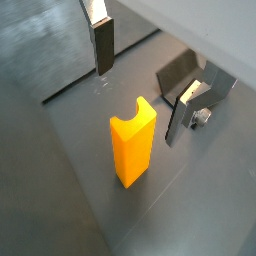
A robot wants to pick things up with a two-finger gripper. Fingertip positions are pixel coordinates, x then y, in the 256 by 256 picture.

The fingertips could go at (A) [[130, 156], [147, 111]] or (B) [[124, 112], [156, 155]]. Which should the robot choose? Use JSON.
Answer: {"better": "B", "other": "finger_hits_object"}

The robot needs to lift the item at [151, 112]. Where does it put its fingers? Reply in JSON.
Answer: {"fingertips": [[103, 138], [163, 138]]}

